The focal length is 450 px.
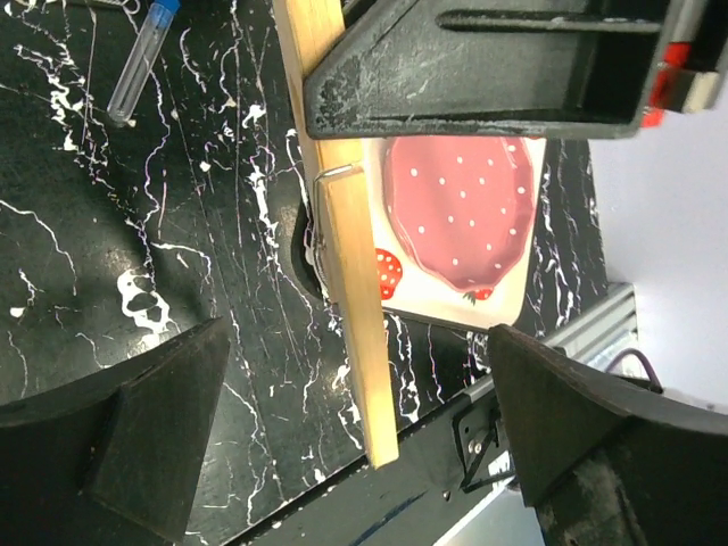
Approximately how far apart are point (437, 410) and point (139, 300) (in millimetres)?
291

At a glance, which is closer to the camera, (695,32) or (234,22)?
(695,32)

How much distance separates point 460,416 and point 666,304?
0.41 m

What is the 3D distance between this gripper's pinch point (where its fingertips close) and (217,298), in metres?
0.18

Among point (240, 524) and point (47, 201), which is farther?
point (240, 524)

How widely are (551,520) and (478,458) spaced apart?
38.3 centimetres

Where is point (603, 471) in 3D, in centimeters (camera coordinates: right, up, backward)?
(4.4, -3.6, -8.2)

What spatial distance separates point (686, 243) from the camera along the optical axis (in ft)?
1.96

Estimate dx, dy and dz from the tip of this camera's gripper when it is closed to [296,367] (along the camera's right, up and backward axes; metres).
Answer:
(-0.051, -0.050, -0.192)

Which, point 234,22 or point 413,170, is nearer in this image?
point 234,22

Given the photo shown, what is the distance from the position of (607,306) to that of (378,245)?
0.42m

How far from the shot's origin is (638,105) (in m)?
0.10

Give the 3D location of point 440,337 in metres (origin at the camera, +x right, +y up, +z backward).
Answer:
(0.073, -0.058, -0.431)

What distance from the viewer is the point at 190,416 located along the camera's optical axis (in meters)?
0.12

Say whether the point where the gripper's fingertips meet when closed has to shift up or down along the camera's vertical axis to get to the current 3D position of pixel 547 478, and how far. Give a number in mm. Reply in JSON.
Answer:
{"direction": "down", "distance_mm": 29}

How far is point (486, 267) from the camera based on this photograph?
441mm

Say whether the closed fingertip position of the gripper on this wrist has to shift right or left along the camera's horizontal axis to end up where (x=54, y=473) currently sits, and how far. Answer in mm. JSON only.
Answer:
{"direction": "left", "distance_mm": 45}

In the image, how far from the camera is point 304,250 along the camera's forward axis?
34.1cm

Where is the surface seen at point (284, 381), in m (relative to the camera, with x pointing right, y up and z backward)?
(-0.061, -0.079, -0.335)

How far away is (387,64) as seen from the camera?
0.09 metres

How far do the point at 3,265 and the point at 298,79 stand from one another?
0.23 meters

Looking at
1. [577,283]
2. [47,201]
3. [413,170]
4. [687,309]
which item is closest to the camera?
[47,201]

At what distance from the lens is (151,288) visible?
279mm

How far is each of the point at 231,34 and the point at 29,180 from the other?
0.523 feet

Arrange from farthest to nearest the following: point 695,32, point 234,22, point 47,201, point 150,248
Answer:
point 234,22, point 150,248, point 47,201, point 695,32

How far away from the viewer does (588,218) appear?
0.59 m

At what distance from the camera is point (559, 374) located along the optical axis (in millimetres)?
100
